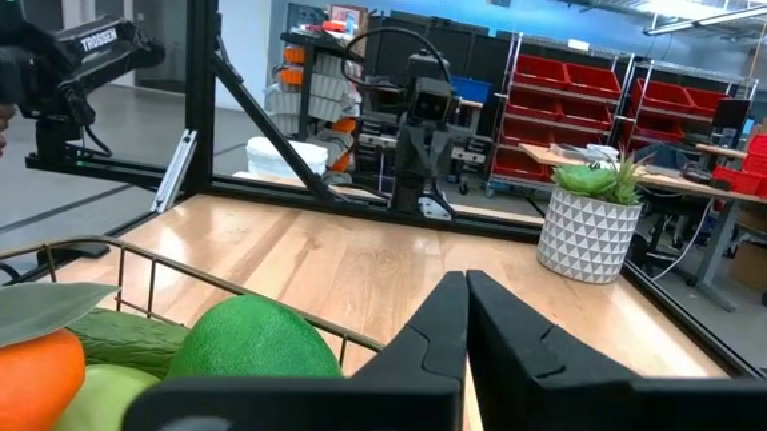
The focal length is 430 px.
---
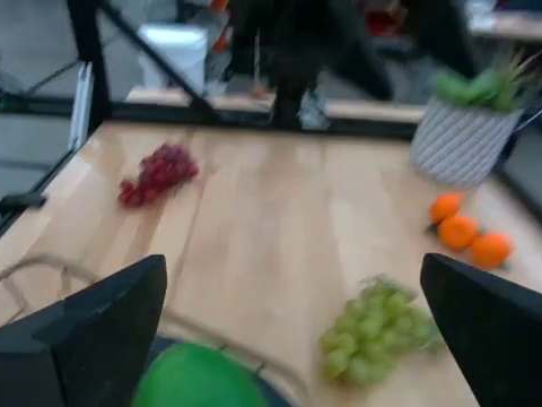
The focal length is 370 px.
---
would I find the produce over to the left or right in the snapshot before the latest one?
left
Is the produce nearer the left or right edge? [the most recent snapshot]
right
